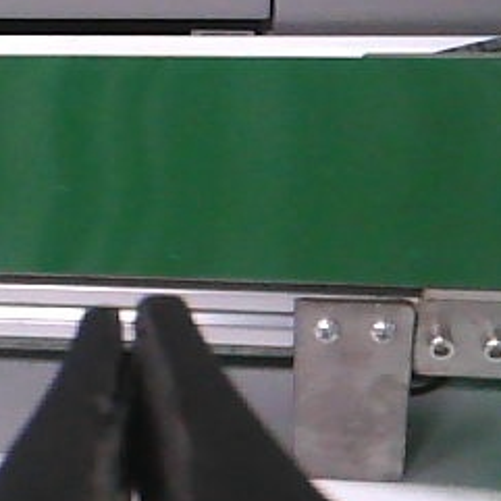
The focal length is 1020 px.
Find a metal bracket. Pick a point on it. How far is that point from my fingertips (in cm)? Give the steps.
Where the fingertips would meet: pixel (150, 381), depth ≈ 11.7 cm
Metal bracket: pixel (350, 341), depth ≈ 29.8 cm
Ahead = object depth − fingertip depth = 29.8 − 11.7 = 18.1 cm
Right of the fingertips ≈ 6.3 cm
Down from the fingertips ≈ 3.8 cm
Straight-line distance = √(ahead² + right² + down²) = √(18.1² + 6.3² + 3.8²) = 19.5 cm
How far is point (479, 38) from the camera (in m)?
0.604
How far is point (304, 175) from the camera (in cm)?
34.9
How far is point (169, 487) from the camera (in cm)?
7.9
